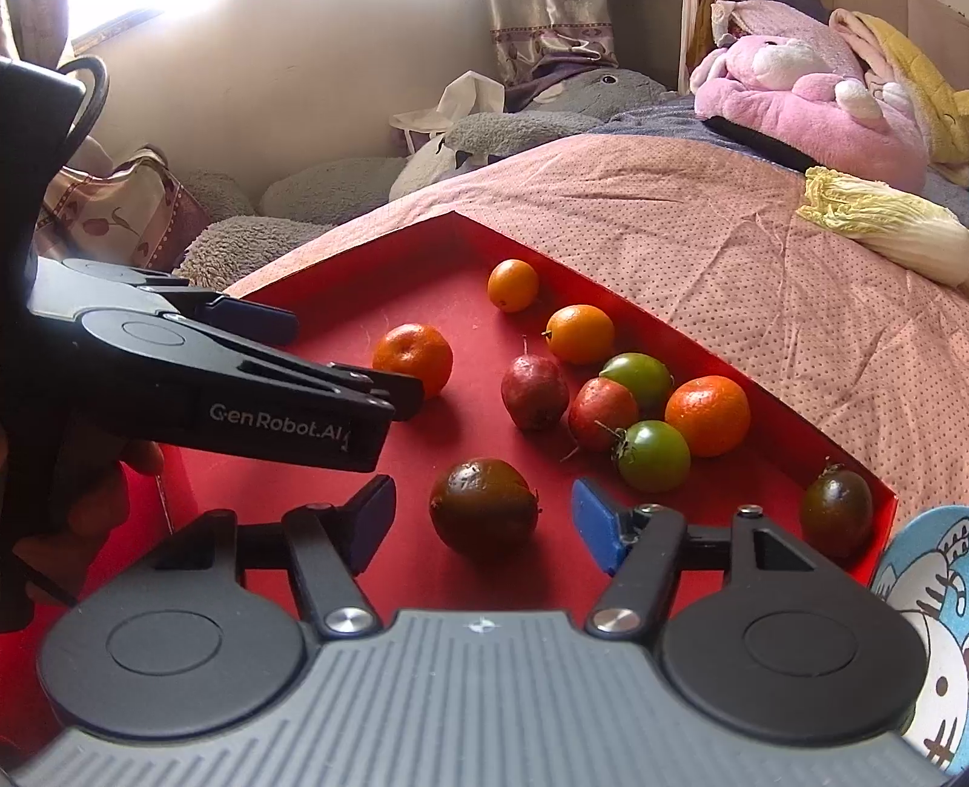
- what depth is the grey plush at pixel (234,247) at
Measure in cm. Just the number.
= 67.2
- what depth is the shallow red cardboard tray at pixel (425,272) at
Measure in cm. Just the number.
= 31.0
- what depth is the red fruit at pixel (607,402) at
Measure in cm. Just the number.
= 19.1
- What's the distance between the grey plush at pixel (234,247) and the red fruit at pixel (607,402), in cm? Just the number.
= 72.1
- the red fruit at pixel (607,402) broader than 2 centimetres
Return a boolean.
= True
